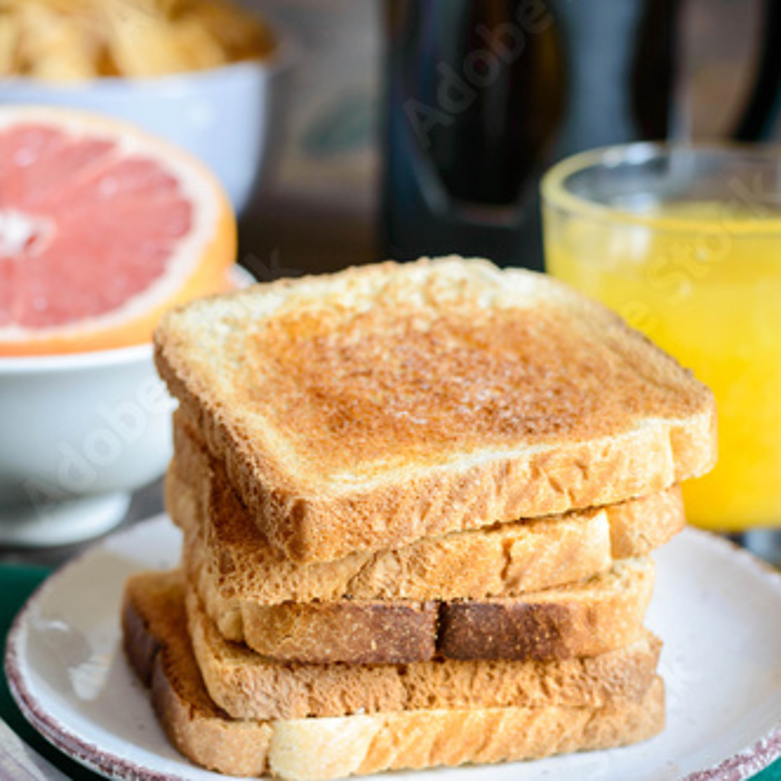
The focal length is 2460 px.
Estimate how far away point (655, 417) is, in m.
0.541
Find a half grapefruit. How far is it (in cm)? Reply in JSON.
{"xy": [8, 234], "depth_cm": 68.1}
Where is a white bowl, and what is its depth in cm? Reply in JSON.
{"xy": [1, 431], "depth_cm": 65.0}
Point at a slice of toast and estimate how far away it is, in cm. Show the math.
Position in the image: (429, 401)
Edges: (170, 386), (711, 415)
Apparent size = √((711 − 170)² + (415 − 386)²) = 542 px
Actual size ≈ 12.2 cm
Distance from the camera = focal length × actual size / apparent size = 2460 × 12.2 / 542 = 55.4 cm
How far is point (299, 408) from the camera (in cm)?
55.6
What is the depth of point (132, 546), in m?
0.619
